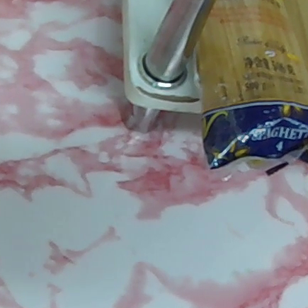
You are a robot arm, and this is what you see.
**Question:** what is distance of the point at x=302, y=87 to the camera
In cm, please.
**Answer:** 26.4 cm from the camera.

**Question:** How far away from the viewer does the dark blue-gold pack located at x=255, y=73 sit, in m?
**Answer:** Maybe 0.258 m.

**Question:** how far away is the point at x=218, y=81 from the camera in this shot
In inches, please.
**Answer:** I'd estimate 10.4 in.

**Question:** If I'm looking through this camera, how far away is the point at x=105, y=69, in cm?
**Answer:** Approximately 35.9 cm.

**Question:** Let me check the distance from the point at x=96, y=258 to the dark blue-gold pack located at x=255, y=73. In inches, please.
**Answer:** Around 5.8 in, point to point.

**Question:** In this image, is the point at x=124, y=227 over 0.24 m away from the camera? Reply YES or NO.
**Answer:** YES

